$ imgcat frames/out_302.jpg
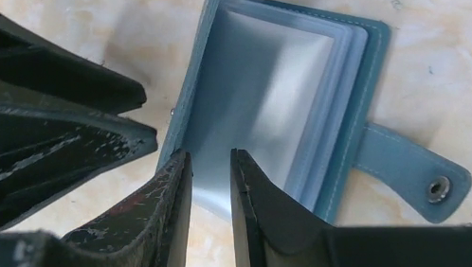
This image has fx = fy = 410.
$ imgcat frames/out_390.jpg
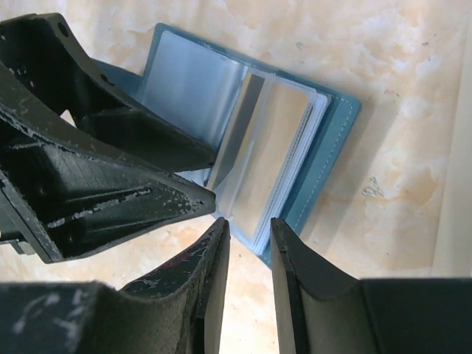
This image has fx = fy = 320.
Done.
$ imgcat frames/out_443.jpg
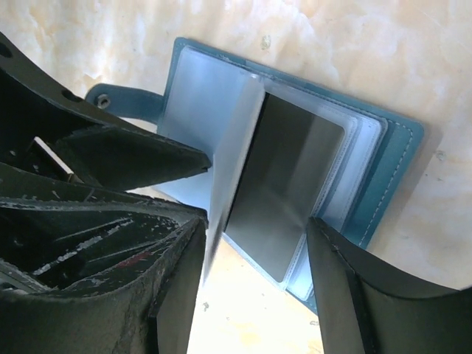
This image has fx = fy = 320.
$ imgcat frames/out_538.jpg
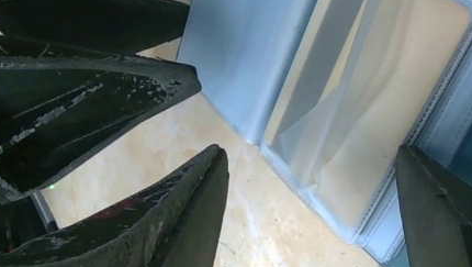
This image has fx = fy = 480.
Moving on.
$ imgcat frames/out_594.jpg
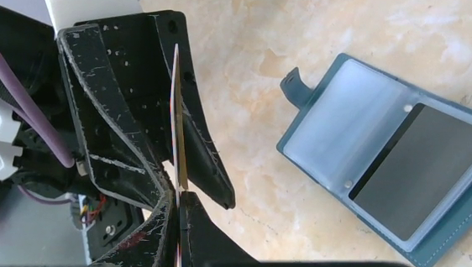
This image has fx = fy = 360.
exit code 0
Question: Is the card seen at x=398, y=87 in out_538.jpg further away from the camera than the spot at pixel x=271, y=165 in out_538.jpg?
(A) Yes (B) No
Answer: (B) No

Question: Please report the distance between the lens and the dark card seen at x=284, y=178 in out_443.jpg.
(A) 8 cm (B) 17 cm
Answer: (B) 17 cm

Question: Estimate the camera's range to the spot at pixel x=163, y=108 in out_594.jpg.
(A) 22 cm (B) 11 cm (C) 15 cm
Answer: (A) 22 cm

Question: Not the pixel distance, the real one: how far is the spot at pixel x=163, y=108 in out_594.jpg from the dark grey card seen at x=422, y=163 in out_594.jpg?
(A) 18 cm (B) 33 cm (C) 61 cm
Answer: (A) 18 cm

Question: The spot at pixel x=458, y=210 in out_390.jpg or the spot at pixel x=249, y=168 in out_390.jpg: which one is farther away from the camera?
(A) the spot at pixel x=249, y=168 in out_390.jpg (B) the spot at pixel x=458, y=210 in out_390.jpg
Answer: (A) the spot at pixel x=249, y=168 in out_390.jpg

